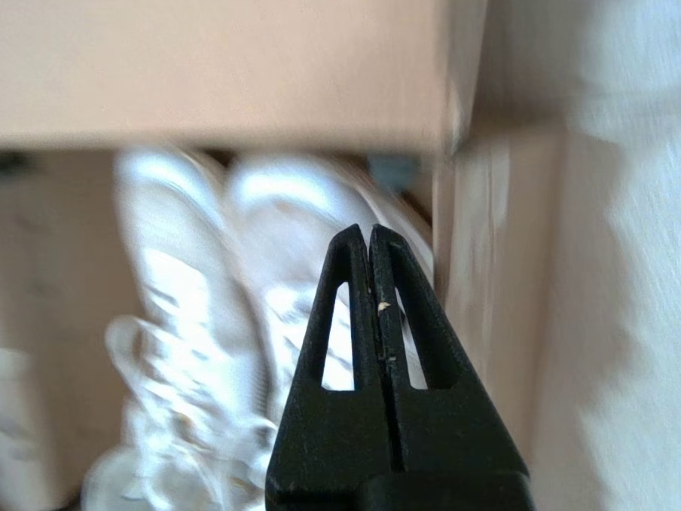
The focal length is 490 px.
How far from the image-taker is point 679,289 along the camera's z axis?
8.20 inches

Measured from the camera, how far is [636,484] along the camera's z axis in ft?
0.782

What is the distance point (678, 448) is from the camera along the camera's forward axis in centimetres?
22.4

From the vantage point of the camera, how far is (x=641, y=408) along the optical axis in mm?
229

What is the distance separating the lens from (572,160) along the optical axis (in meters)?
0.224
